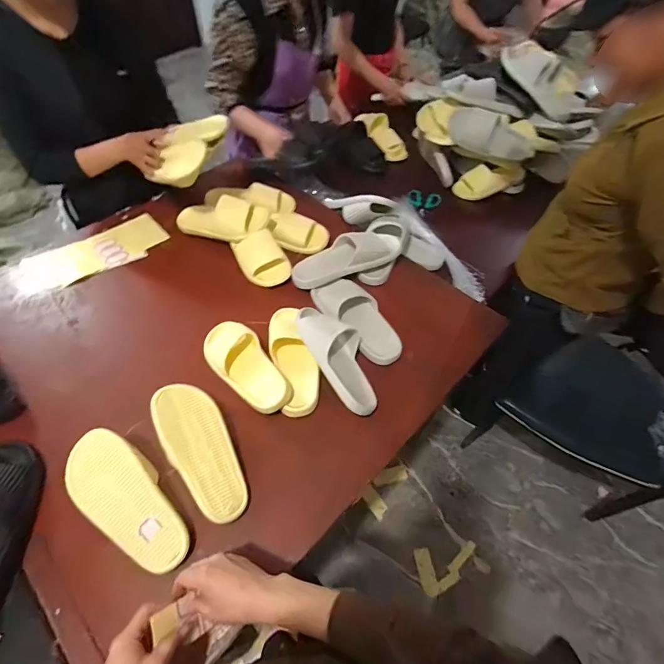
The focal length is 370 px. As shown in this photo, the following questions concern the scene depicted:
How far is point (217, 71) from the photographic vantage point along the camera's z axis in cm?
117.5

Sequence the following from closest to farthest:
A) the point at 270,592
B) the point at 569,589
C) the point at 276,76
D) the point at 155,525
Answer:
the point at 270,592 < the point at 155,525 < the point at 276,76 < the point at 569,589

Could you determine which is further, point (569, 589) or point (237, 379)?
point (569, 589)

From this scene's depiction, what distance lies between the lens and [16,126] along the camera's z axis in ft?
3.41

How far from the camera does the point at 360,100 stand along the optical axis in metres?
1.85

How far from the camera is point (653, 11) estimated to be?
2.112 ft

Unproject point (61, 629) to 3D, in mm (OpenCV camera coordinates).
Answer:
(-400, 439, 551)

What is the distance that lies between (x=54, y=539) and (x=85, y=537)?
1.75 inches

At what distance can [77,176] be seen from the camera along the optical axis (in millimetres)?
1086

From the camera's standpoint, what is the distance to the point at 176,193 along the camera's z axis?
44.31 inches

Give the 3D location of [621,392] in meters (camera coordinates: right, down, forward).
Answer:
(1.166, 0.243, 1.503)

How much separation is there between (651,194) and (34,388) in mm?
1234

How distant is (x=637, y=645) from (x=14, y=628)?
1.80m

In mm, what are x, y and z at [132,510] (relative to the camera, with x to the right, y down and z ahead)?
(-315, 282, 590)

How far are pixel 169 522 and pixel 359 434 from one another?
363mm

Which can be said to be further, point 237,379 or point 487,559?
point 487,559

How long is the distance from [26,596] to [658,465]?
1579 millimetres

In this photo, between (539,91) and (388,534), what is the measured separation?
1760mm

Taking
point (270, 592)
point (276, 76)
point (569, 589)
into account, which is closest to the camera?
point (270, 592)

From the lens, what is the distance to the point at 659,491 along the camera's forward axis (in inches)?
44.56

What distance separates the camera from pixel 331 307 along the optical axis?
865 millimetres

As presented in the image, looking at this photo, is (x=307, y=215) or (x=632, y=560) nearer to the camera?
(x=307, y=215)

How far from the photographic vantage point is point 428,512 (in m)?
1.46
